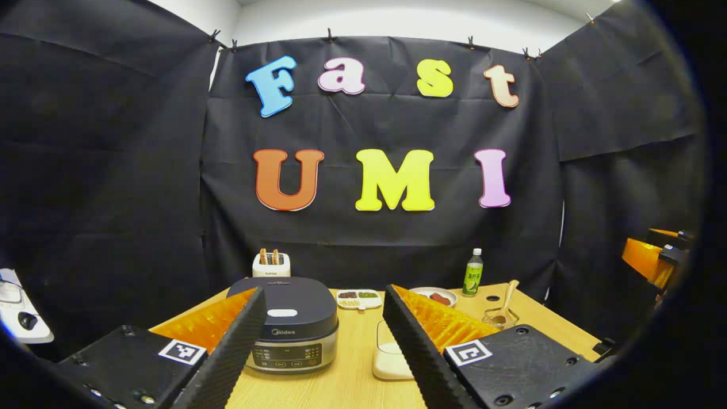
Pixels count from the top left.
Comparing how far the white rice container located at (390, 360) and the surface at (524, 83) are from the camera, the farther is the surface at (524, 83).
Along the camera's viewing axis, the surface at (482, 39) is 104 centimetres out.
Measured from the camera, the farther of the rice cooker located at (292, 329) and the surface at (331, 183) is the surface at (331, 183).
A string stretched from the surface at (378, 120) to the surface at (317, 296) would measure 90 centimetres.
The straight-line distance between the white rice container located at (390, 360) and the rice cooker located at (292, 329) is 25 centimetres.
